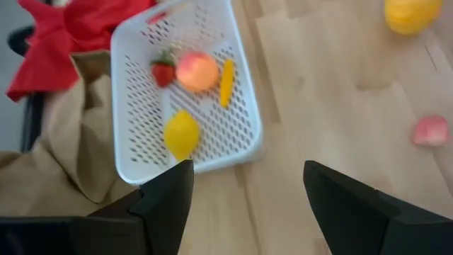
Question: A stop to keep the pink round toy at pixel (x=197, y=72) from being dragged toward the gripper should go on which side of the pink round toy at pixel (x=197, y=72), left or right, in the camera's view?
Answer: right

Question: For the pink round toy at pixel (x=197, y=72) to switch to the other side of the gripper, must it move left or right in the camera's view?
Answer: right

